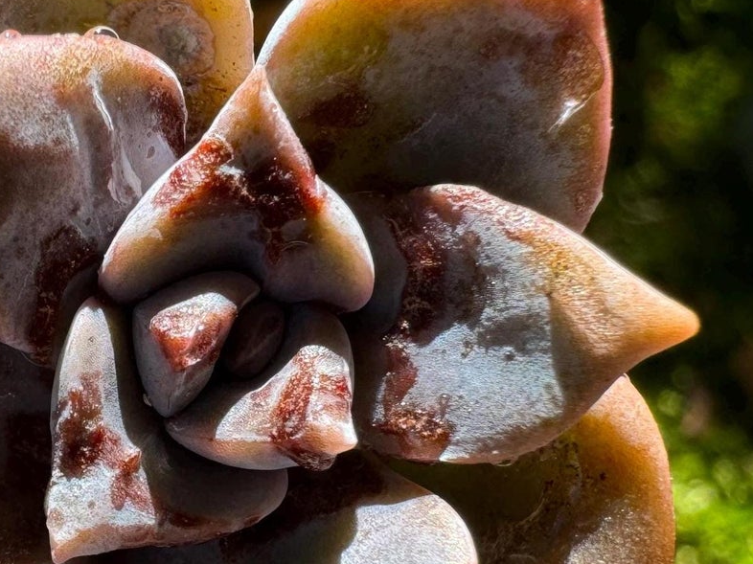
1. What's the camera's distance to the central rosette core? Give it in inches. Answer in JSON.
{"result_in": 5.6}
2. How far into the scene is the small inner leaf at (45,167), counting from the camera? Give it in inches. Answer in JSON.
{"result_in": 5.3}
3. Measure the straight-line distance from the small inner leaf at (45,167) to the central rosette core at (246,372). Give it in inches. Answer in JSON.
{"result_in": 0.7}
4. Which object, the surface at (359,517) or the surface at (698,417), has more distance to the camera? Answer in JSON.
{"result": "surface at (698,417)"}
5. Compute the depth of the surface at (264,343) in camera coordinates. Give it in inches. Answer in JSON.
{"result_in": 5.5}
6. camera to the surface at (446,301) distance pls
Give it in inches. Answer in JSON.
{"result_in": 5.6}
7. Could you work out the distance between the surface at (446,301) and the surface at (264,343)? Give it in inches. Answer in JSON.
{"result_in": 0.5}
